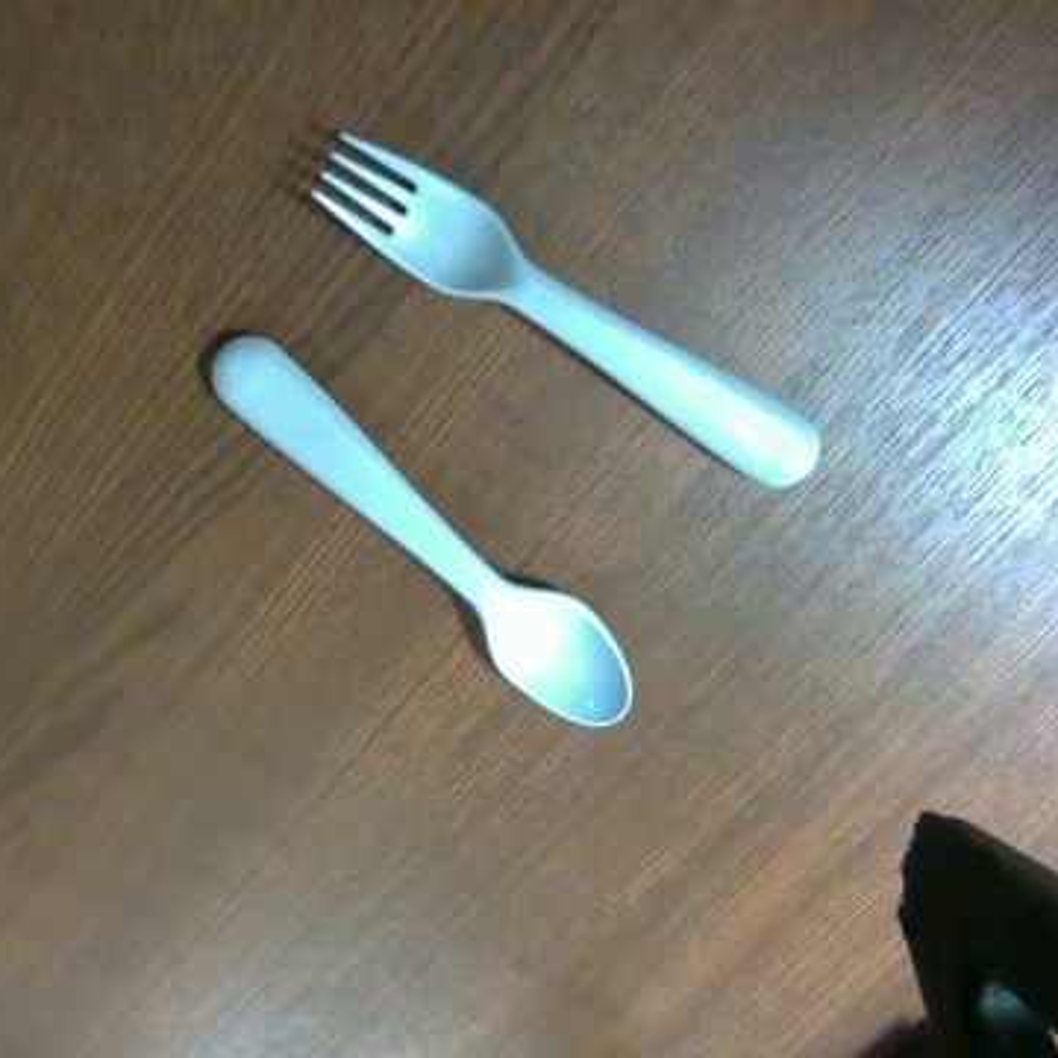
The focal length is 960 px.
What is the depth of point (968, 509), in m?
0.287
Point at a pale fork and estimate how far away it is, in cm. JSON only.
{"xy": [436, 230], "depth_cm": 25.1}
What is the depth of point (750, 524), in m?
0.287
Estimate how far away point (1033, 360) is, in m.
0.271
